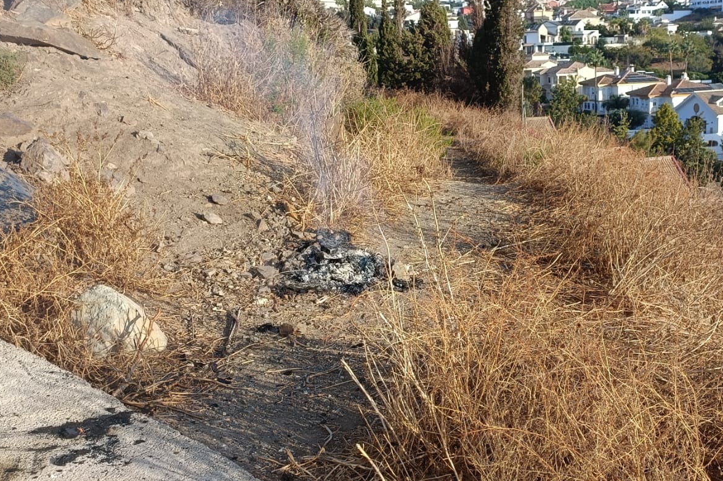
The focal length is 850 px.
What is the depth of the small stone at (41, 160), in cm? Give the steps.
Endpoints: (19, 163), (67, 163)
Actual span ~ 31.3 cm
Span in the image = 67 - 19 = 48 px
Distance = focal length * actual span / span in the image = 850 * 31.3 / 48 = 554.3 cm
